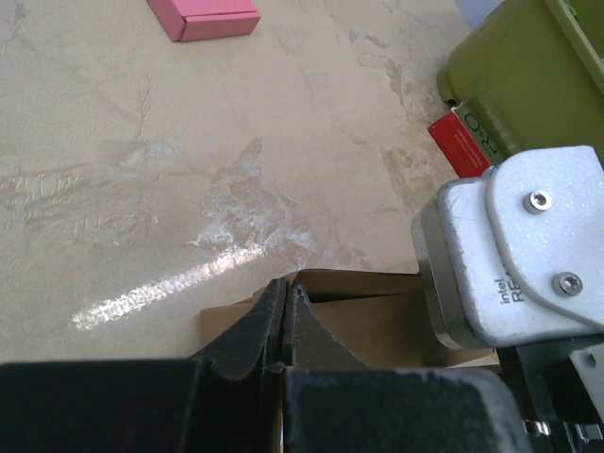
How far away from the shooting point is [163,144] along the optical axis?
0.281 meters

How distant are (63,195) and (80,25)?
0.467 ft

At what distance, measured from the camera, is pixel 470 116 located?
1.507 ft

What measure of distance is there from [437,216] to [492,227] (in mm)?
13

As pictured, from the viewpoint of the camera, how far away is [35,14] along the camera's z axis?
0.864 feet

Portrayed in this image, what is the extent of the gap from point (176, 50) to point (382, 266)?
0.269 m

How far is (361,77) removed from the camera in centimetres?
43.8

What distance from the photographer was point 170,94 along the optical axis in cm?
29.8

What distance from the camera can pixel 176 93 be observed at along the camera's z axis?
30.1 cm

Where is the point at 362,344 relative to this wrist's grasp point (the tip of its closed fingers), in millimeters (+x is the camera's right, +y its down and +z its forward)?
(38, 37, 49)

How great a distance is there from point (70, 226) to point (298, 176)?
0.605 ft

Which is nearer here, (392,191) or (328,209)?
(328,209)

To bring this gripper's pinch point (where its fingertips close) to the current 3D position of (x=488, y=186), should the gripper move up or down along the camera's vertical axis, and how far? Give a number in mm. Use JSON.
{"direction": "up", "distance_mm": 35}

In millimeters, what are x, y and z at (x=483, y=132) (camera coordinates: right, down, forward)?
(222, -122, 462)

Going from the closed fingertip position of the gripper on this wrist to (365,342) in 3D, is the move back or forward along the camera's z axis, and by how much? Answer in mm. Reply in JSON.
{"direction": "forward", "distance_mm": 50}

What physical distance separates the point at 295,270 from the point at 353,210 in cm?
9.3

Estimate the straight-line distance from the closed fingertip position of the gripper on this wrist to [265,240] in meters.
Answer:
0.154

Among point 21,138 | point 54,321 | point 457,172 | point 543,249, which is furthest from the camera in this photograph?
point 457,172

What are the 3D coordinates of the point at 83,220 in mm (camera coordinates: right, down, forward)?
(-145, -6, 235)

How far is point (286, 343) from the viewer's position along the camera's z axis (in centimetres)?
8.7

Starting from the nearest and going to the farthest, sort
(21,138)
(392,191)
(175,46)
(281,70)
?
(21,138) < (175,46) < (281,70) < (392,191)

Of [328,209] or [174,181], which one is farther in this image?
[328,209]

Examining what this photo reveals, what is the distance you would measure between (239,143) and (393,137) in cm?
19.8

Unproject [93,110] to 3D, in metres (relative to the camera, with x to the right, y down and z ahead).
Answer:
(-0.154, -0.085, 0.262)

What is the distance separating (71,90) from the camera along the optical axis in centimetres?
25.8

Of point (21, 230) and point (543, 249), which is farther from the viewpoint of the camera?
point (21, 230)

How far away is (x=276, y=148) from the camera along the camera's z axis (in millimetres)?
336
